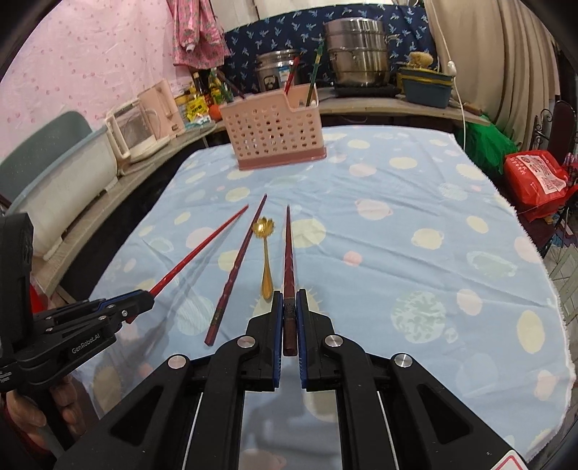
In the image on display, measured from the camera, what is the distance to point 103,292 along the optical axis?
267 millimetres

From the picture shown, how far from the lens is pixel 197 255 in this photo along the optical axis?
0.28 m

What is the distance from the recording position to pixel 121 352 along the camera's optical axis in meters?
0.18

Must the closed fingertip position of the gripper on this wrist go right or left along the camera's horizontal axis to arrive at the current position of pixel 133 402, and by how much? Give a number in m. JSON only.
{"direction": "left", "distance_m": 0.045}

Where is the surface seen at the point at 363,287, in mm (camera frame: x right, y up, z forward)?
(67, -41, 196)

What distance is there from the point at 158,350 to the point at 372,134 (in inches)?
22.42

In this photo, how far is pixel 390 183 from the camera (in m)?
0.30

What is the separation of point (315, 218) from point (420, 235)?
0.13 m

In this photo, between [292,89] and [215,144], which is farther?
[215,144]

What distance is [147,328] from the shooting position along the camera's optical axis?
8.13 inches

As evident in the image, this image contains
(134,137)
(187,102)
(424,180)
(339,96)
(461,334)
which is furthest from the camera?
(187,102)

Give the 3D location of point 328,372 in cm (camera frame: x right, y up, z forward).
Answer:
(1.2, -4.1, 6.1)

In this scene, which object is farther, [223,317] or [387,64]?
[387,64]

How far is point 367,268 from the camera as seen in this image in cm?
21.1

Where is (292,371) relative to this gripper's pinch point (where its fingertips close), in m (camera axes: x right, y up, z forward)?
(0.000, -0.064, 0.025)

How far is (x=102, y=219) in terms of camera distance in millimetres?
365

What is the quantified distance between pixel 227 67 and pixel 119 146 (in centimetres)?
91.5

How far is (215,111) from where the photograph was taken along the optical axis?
81.0cm

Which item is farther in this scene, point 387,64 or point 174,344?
point 387,64

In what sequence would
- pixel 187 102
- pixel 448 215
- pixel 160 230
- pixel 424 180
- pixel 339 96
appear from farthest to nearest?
pixel 187 102 > pixel 339 96 > pixel 160 230 > pixel 424 180 > pixel 448 215

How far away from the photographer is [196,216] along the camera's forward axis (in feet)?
1.16

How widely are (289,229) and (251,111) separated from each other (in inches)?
9.72

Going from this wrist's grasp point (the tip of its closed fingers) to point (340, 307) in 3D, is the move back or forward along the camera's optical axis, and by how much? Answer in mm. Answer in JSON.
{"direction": "forward", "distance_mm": 58}

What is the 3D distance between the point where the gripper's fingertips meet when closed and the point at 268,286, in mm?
92

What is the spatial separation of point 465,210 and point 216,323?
331mm

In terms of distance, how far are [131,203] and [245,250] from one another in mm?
673

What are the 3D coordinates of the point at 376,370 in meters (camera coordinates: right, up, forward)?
(0.029, -0.042, 0.062)
